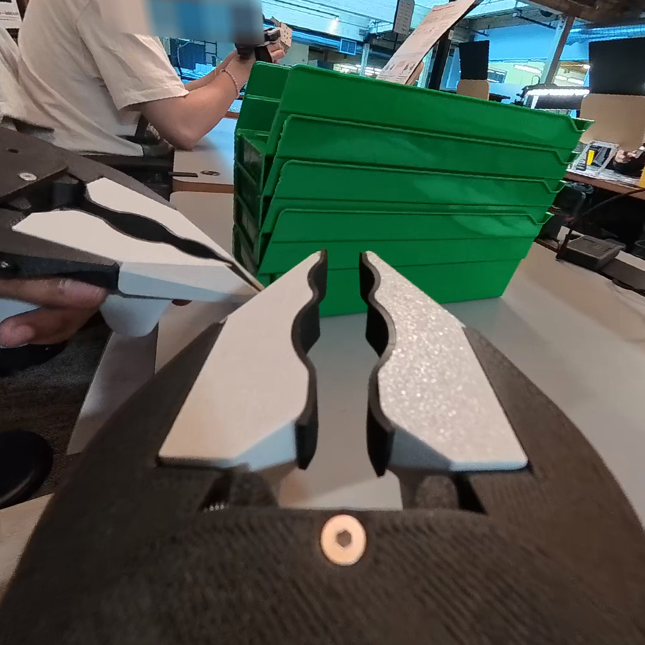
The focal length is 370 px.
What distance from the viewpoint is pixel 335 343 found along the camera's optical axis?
297 mm

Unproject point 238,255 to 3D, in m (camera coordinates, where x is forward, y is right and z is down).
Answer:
(0.342, -0.076, -0.065)

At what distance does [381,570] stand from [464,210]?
1.006ft

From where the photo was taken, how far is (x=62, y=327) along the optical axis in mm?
193

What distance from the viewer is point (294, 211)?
0.809 feet

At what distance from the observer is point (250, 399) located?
0.077 metres

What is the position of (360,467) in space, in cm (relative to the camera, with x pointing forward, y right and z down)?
(20.8, 2.2, 7.6)

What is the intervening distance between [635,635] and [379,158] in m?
0.253

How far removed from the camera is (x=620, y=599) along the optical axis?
49 mm

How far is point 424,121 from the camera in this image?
0.788ft

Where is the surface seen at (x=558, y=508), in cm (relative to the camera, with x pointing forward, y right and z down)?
(5.8, 3.7, 2.8)

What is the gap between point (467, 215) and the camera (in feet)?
0.998

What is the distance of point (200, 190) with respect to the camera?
61.2cm

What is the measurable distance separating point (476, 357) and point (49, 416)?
1294mm

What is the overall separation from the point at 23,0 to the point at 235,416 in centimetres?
182.4

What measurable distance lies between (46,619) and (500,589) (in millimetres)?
56

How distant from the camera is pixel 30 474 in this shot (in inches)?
36.28

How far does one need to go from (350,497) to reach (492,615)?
156mm
